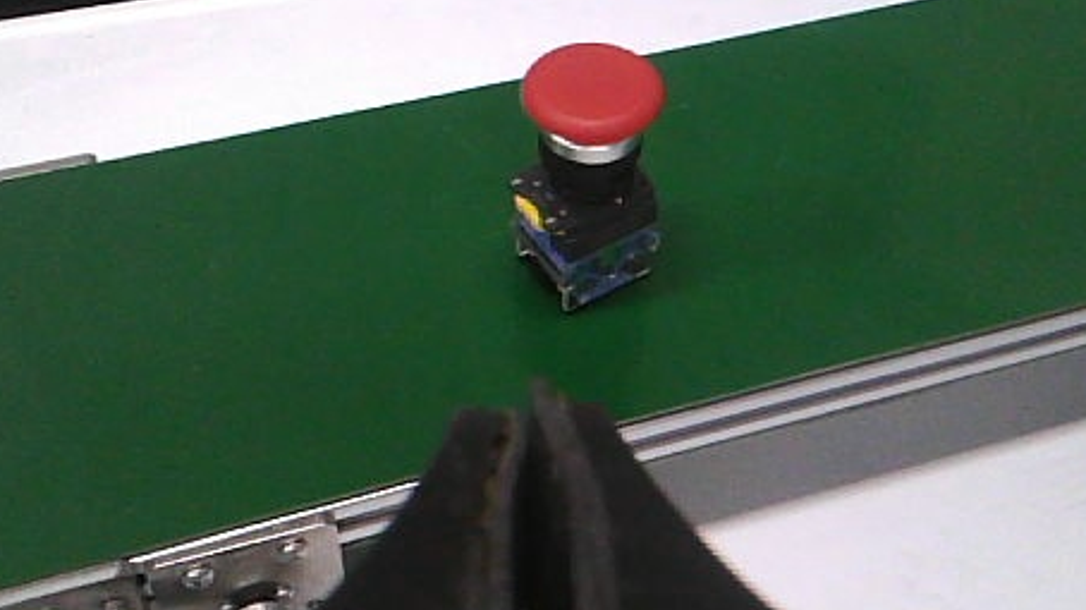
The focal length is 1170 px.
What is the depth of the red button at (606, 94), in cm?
30.7
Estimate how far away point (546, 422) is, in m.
0.11
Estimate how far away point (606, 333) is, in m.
0.35
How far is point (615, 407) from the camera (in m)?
0.33
